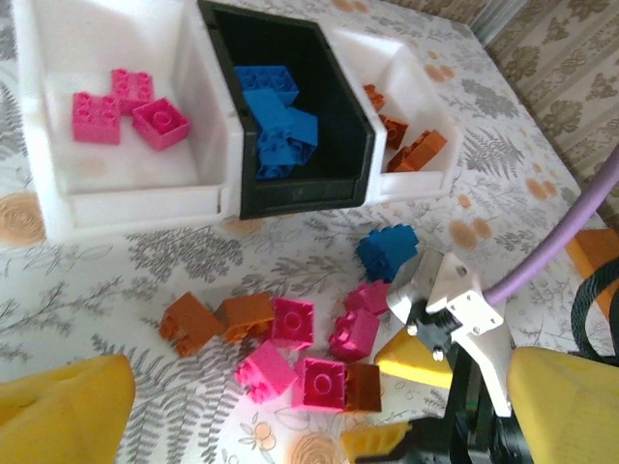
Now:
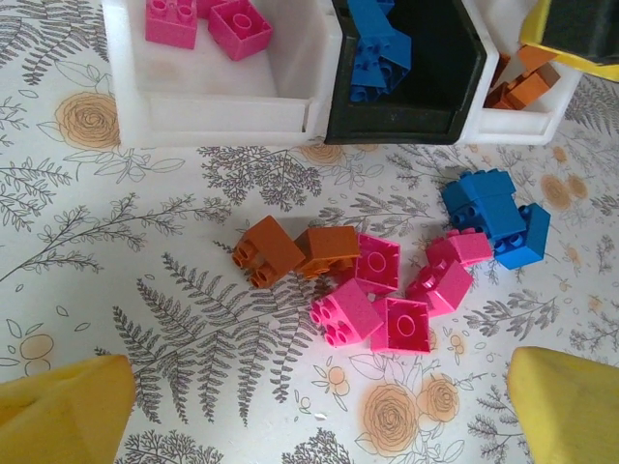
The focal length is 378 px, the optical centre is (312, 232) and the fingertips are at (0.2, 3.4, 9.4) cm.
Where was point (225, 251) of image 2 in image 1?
[152, 326]
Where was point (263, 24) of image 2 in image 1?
[181, 119]
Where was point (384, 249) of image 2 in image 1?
[299, 309]
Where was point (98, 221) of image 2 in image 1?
[27, 313]
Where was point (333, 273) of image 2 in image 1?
[255, 335]
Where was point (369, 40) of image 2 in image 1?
[272, 130]
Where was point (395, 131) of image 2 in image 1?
[303, 203]
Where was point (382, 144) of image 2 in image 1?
[296, 213]
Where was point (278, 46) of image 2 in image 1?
[197, 135]
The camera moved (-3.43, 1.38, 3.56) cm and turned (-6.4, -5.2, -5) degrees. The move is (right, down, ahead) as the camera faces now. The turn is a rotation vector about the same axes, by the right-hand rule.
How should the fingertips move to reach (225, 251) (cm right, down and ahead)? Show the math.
Same point in image 1: (152, 326)
Lens distortion: small
Without the rotation = (152, 326) rotated by (6.4, 5.2, 5) degrees = (188, 268)
Disparity in x = 188 - 225 = -37 px
Pixels from centre = 188 - 312 = -124 px
Depth = (focal length × move right - pixels from centre × move ahead) / disparity = (378 × (-3.43) - (-124) × 3.56) / (-37) = (-1296.54 - (-441.44)) / (-37) = -855.1 / (-37) = 23.1 cm
Right of the camera = (x - centre x) × depth / focal length = (225 - 312) × 23.1 / 378 = -5.3 cm
Down from the camera = (y - centre y) × depth / focal length = (251 - 232) × 23.1 / 378 = 1.2 cm
Offset = (right, down, depth) - fingertips = (-5.3, 1.2, 23.1) - (0.2, 3.4, 9.4) = (-5.5, -2.2, 13.7) cm
If I closed now, would that point be between the fingertips? no
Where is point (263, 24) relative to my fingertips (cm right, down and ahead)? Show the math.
Same point in image 1: (181, 119)
Lens distortion: small
Without the rotation = (181, 119) rotated by (6.4, 5.2, 5) degrees = (226, 65)
Disparity in y = 65 - 24 = 41 px
Pixels from centre = 65 - 232 = -167 px
Depth = (focal length × move down - pixels from centre × move ahead) / disparity = (378 × 1.38 - (-167) × 3.56) / 41 = (521.64 - (-594.52)) / 41 = 1116.16 / 41 = 27.2 cm
Right of the camera ≈ -3.6 cm
Down from the camera ≈ -15.1 cm
Offset = (right, down, depth) - fingertips = (-3.6, -15.1, 27.2) - (0.2, 3.4, 9.4) = (-3.8, -18.5, 17.8) cm
If I closed now, would that point be between the fingertips? no
